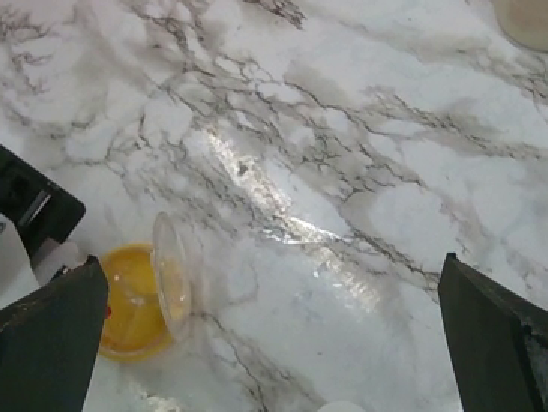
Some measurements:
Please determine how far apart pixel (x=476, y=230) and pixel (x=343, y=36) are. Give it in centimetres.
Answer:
around 17.1 cm
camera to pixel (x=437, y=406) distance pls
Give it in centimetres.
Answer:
around 32.8 cm
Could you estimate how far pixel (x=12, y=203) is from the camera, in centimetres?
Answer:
around 26.4 cm
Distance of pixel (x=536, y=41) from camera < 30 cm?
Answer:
no
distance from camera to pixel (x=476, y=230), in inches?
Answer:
around 14.0 in
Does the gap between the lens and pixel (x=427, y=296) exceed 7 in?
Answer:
yes
